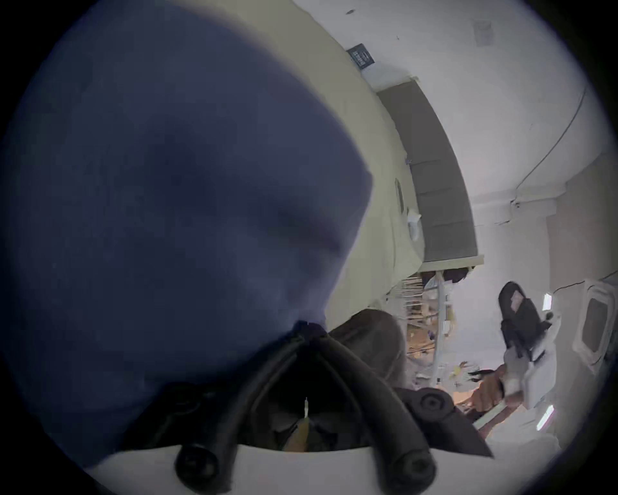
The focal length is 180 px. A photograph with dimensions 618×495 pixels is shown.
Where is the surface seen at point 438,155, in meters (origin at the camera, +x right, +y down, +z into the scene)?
(0.645, -0.464, 0.684)

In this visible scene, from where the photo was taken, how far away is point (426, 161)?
725 millimetres

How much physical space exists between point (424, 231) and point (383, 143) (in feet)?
1.621

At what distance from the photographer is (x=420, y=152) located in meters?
0.737

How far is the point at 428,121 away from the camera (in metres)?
0.696

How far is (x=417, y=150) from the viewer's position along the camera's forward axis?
744 mm

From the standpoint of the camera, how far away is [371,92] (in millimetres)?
600

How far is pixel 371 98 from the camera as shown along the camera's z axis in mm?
538

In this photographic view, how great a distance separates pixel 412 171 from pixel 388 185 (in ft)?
1.757

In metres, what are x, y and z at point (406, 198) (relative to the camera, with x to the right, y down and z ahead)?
(0.361, -0.185, 0.604)

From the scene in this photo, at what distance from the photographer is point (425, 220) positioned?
74.6 cm

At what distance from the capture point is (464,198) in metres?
0.628

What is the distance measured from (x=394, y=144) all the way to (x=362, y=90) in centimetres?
27.0

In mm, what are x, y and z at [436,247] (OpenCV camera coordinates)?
(594, -3, 725)

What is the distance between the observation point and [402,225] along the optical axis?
0.486 metres
